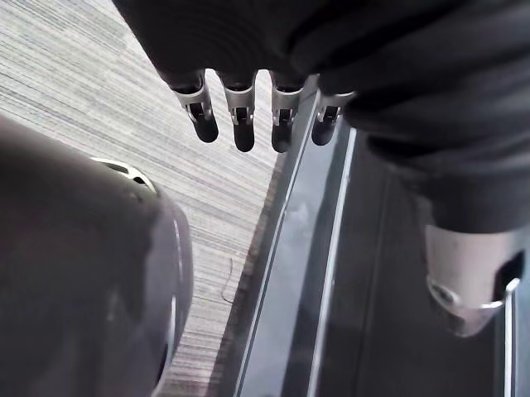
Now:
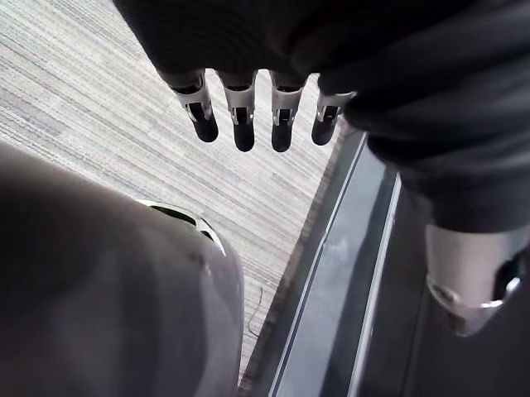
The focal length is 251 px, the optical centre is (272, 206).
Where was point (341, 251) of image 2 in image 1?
[301, 217]
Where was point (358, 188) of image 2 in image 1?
[314, 154]
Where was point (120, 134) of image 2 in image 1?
[54, 116]
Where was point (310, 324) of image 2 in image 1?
[277, 285]
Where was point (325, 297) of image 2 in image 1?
[290, 259]
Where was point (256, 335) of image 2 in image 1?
[230, 302]
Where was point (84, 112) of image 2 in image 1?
[10, 96]
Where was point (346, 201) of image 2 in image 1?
[303, 168]
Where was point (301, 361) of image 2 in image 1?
[272, 318]
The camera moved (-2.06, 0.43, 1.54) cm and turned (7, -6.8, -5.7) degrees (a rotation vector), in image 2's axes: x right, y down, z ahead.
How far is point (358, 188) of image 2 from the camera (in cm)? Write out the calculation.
In image 1: (314, 154)
Lens distortion: small
Corrected for the turn = (314, 154) rotated by (-7, 6.8, 5.7) degrees = (348, 190)
Shift in x = 348 - 358 = -10 px
Pixels from centre = 348 - 272 = 76 px
Depth = (focal length · move right - pixels from centre · move ahead) / shift = (251 · (-2.06) - 76 · 1.54) / (-10) = (-517.06 - 117.04) / (-10) = -634.1 / (-10) = 63.4 cm
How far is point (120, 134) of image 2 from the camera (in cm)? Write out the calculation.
In image 1: (54, 116)
Lens distortion: small
Corrected for the turn = (54, 116) rotated by (-7, 6.8, 5.7) degrees = (115, 138)
Shift in x = 115 - 120 = -5 px, too small to triangulate
Depth ≈ 53.1 cm
